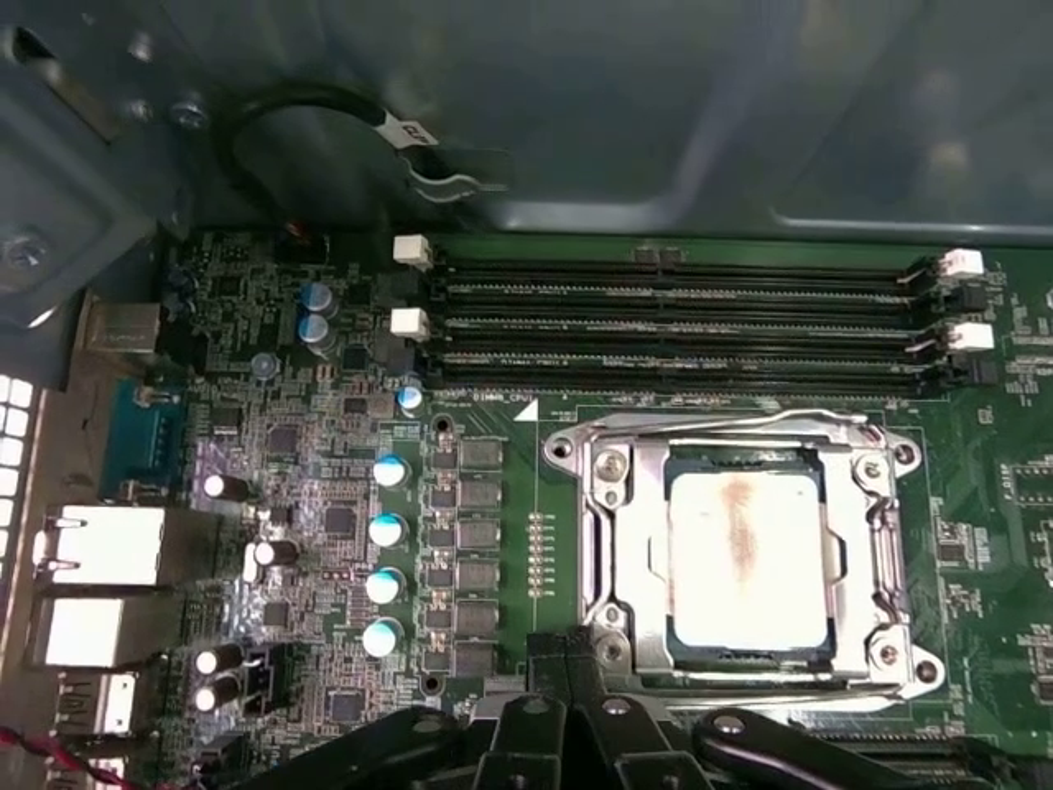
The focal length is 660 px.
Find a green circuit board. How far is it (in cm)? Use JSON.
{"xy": [308, 432], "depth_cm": 17.6}
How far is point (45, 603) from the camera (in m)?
0.14
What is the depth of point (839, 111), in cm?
13.8
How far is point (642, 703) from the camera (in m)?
0.11
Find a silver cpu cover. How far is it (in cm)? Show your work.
Position in the image: (744, 583)
Endpoints: (581, 567), (902, 558)
Size in the image = √((902 − 581)² + (567 − 558)²) = 321 px
Real size ≈ 8.3 cm
Distance from the camera = focal length × real size / size in the image = 660 × 8.3 / 321 = 17.1 cm
